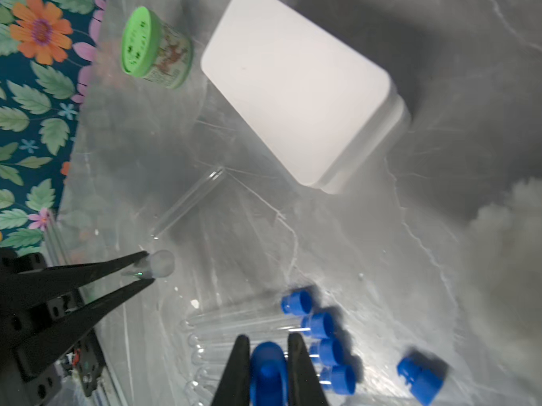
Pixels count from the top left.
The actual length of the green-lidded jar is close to 3 inches.
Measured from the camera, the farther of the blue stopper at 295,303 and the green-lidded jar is the green-lidded jar.
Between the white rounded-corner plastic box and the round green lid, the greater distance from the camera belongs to the round green lid.
